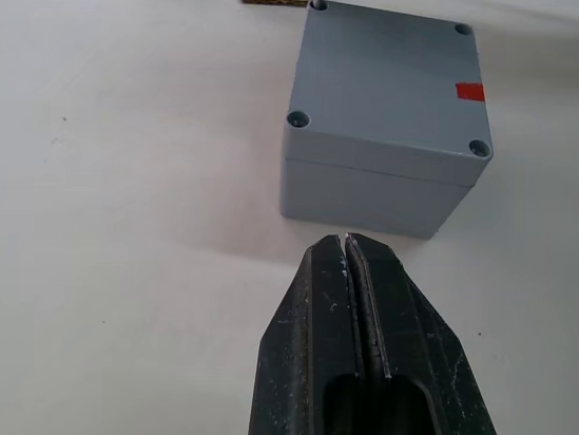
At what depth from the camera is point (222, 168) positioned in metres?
0.195

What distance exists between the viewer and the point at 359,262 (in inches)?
3.11

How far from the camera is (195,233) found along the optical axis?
0.177 m

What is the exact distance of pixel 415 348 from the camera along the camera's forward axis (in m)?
0.061

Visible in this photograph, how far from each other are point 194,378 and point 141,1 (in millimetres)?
224

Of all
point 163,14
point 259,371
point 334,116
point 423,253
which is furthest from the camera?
point 163,14

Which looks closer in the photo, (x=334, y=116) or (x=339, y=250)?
(x=339, y=250)

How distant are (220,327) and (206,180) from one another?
0.068 m

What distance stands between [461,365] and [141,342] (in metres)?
0.122

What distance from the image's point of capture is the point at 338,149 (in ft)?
0.468

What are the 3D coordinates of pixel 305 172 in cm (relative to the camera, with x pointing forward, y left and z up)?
(15.5, -0.6, 1.7)

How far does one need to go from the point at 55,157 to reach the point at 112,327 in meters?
0.086

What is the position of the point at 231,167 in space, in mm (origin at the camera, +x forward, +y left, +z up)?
(195, 27, 23)

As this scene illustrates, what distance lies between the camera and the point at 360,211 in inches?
6.75

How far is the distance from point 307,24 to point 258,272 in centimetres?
10.2

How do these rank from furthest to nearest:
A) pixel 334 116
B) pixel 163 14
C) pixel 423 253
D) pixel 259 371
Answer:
pixel 163 14 → pixel 423 253 → pixel 334 116 → pixel 259 371

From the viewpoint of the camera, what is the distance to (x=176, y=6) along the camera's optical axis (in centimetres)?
25.5

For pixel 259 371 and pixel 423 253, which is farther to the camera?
pixel 423 253

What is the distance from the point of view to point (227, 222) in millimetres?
181

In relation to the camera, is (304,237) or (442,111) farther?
(304,237)

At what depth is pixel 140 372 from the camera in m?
0.147

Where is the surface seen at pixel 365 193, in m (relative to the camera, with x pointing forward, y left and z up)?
(0.161, -0.030, 0.009)

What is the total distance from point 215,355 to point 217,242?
0.046m
